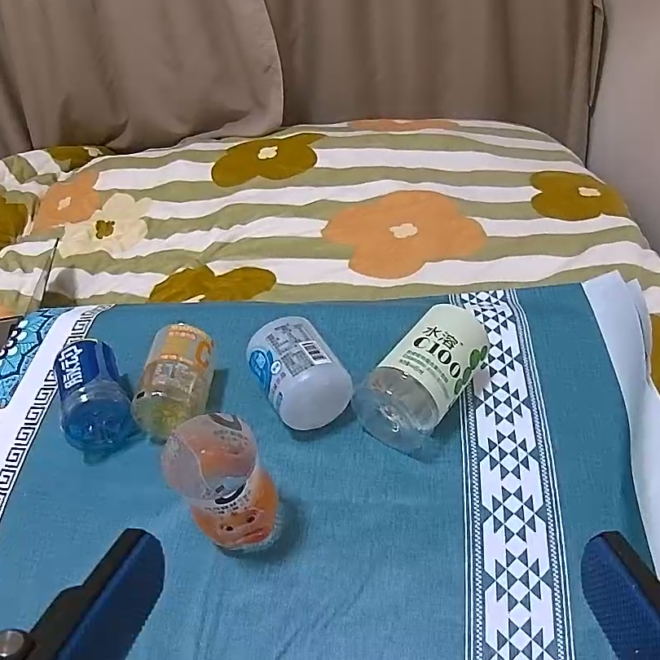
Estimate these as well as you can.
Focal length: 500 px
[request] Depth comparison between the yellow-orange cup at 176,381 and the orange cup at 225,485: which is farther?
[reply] the yellow-orange cup
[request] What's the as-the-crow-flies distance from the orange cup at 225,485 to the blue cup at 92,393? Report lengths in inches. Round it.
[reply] approx. 7 in
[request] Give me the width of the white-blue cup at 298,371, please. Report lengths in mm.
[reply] approx. 58 mm
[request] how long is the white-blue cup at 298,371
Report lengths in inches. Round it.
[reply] approx. 4 in
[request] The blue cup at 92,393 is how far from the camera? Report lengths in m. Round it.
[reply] approx. 0.36 m
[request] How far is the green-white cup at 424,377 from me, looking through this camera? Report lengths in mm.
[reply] approx. 348 mm
